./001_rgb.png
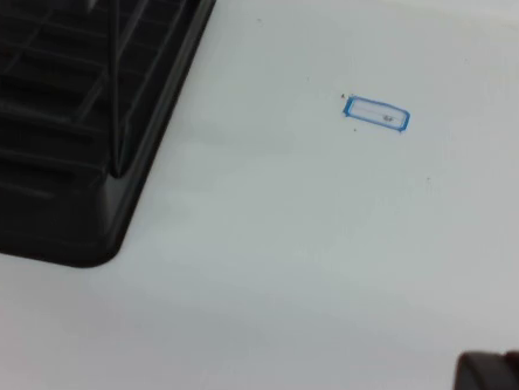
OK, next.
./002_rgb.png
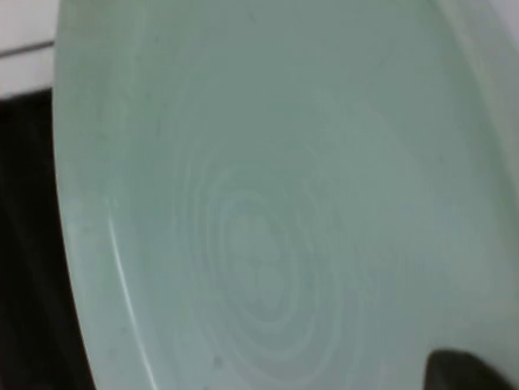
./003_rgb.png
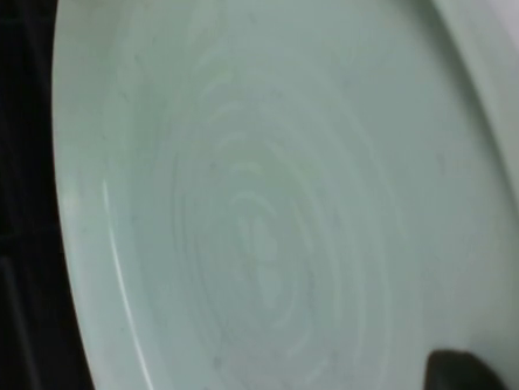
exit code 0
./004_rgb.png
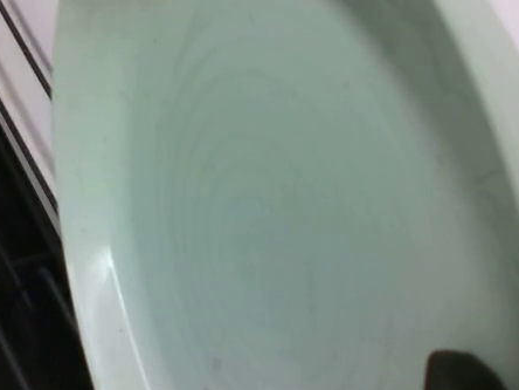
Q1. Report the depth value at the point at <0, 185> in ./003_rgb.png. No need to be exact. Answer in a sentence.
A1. From the lens, the point at <0, 185> in ./003_rgb.png is about 35 centimeters away.

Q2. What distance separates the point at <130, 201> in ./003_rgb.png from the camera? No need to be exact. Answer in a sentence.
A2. Judging by eye, the point at <130, 201> in ./003_rgb.png is 22 centimeters from the camera.

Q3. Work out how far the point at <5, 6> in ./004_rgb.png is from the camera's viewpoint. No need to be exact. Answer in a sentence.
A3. The point at <5, 6> in ./004_rgb.png lies at roughly 40 centimeters from the camera.

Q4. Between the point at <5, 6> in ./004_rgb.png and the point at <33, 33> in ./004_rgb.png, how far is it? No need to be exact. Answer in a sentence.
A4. The actual distance between the point at <33, 33> in ./004_rgb.png and the point at <5, 6> in ./004_rgb.png is close to 2 centimeters.

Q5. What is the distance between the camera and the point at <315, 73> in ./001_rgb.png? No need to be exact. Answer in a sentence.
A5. The point at <315, 73> in ./001_rgb.png appears at a camera distance of 41 centimeters.

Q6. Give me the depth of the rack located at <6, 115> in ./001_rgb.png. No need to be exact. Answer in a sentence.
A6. The distance from the camera to the rack located at <6, 115> in ./001_rgb.png is 33 centimeters.

